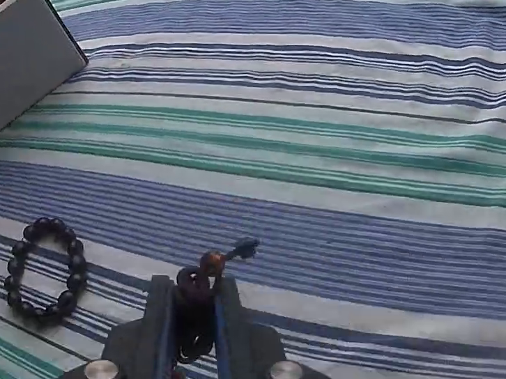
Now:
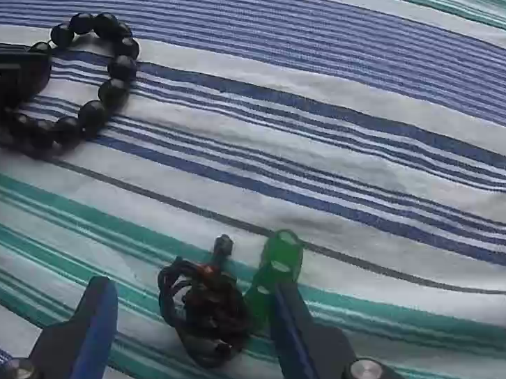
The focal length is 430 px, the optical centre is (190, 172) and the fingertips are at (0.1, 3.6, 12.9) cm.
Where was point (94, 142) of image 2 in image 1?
[66, 327]
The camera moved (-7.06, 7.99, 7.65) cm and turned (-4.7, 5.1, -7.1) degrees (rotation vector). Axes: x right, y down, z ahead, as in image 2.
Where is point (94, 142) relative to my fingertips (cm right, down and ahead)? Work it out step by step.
Match in image 1: (66, 327)
Lens distortion: too large to triangulate
Depth by eye ≈ 17.5 cm
Right of the camera = (x - centre x) · depth / focal length = (94 - 190) · 17.5 / 430 = -3.9 cm
Down from the camera = (y - centre y) · depth / focal length = (142 - 172) · 17.5 / 430 = -1.2 cm
From the fingertips = (right, down, depth) - fingertips = (-3.9, -1.2, 17.5) - (0.1, 3.6, 12.9) = (-4.0, -4.8, 4.6) cm
Is that point where the fingertips would close? no
